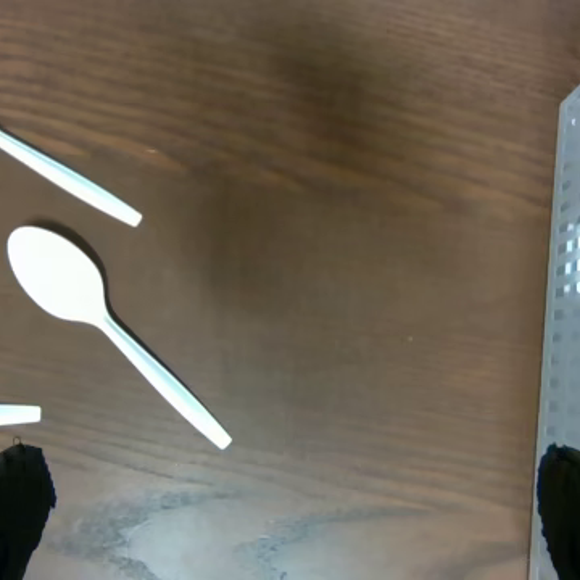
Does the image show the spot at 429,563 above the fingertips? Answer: No.
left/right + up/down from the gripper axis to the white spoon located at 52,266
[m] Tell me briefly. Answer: Go 0.135 m left and 0.047 m down.
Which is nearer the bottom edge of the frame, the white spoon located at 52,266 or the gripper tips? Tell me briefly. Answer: The gripper tips are closer to the bottom edge than the white spoon located at 52,266.
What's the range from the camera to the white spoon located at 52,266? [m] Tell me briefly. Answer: About 0.300 m from the camera.
